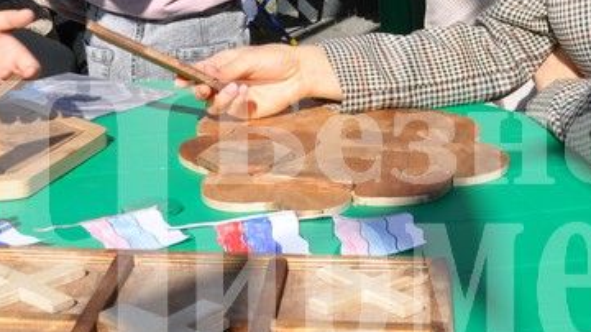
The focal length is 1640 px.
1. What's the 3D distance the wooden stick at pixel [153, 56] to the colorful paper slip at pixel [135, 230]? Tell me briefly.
Roughly 0.2 metres in a straight line.
